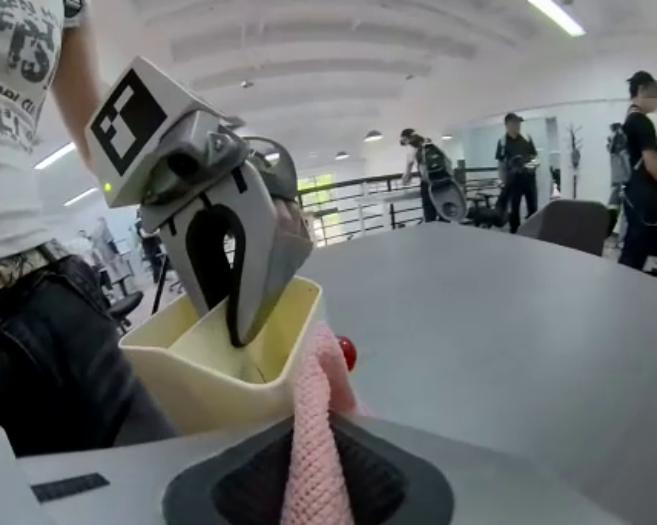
* **point (479,461) distance from lens (centimeters):** 9.8
* **viewer distance to point (221,313) (centimeters):** 14.0
* **point (468,335) vs point (123,184) closest:** point (123,184)
* **more remote of point (258,249) and point (126,384):** point (126,384)
* **point (229,135) depth (centimeters):** 13.0
